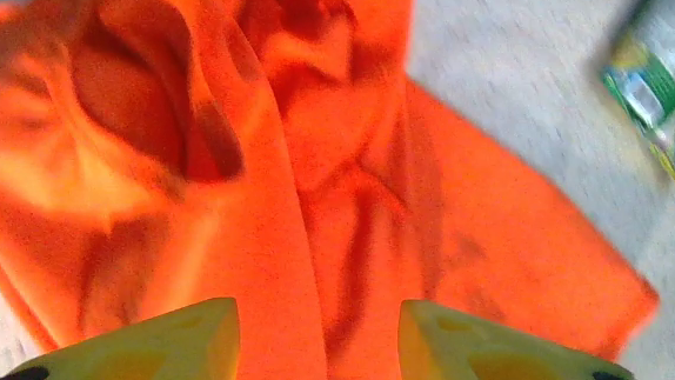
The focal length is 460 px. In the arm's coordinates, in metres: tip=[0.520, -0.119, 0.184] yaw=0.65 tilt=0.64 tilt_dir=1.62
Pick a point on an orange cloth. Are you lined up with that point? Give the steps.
Orange cloth: pixel (195, 124)
Where the gripper would land if lowered vertically: (199, 231)
Error right in the picture ≈ -0.009 m
Error up in the picture ≈ 0.052 m
Picture right, in the arm's axes = (cos(yaw), sin(yaw)) = (cos(0.65), sin(0.65)) = (0.796, 0.605)
Picture up, in the arm's axes = (-sin(yaw), cos(yaw)) = (-0.605, 0.796)
Move = error right × picture right + error up × picture up = -0.009 × (0.796, 0.605) + 0.052 × (-0.605, 0.796) = (-0.039, 0.036) m
New position = tip + move = (0.520, -0.119) + (-0.039, 0.036) = (0.481, -0.083) m
Length of the move = √((-0.039)² + 0.036²) = 0.053 m
Lined up (within 0.02 m)? 0.053 ≥ 0.02, so no
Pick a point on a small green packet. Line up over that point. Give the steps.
Small green packet: pixel (647, 67)
Where the gripper would land if lowered vertically: (199, 231)
Error right in the picture ≈ 0.327 m
Error up in the picture ≈ 0.112 m
Picture right, in the arm's axes = (cos(yaw), sin(yaw)) = (cos(0.65), sin(0.65)) = (0.796, 0.605)
Picture up, in the arm's axes = (-sin(yaw), cos(yaw)) = (-0.605, 0.796)
Move = error right × picture right + error up × picture up = 0.327 × (0.796, 0.605) + 0.112 × (-0.605, 0.796) = (0.193, 0.287) m
New position = tip + move = (0.520, -0.119) + (0.193, 0.287) = (0.713, 0.168) m
Length of the move = √(0.193² + 0.287²) = 0.346 m
Lined up already (within 0.02 m)? 0.346 ≥ 0.02, so no
